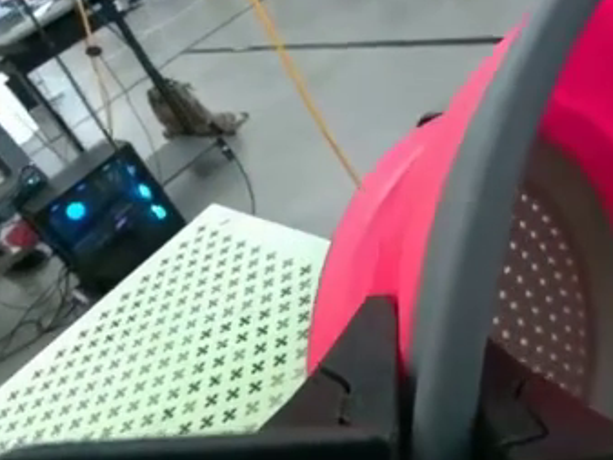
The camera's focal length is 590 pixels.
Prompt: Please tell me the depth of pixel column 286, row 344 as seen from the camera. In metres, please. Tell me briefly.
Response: About 0.28 m.

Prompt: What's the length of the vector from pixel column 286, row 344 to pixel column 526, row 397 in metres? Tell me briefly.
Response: 0.22 m

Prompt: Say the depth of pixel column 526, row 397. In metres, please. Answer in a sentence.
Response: I'd say 0.07 m.

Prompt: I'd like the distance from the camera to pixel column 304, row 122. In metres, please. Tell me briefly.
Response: Roughly 3.04 m from the viewpoint.

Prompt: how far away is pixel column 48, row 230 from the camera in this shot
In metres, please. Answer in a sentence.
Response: It's roughly 2.28 m from the lens.

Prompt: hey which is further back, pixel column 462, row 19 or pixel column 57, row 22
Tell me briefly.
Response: Looks like pixel column 462, row 19.

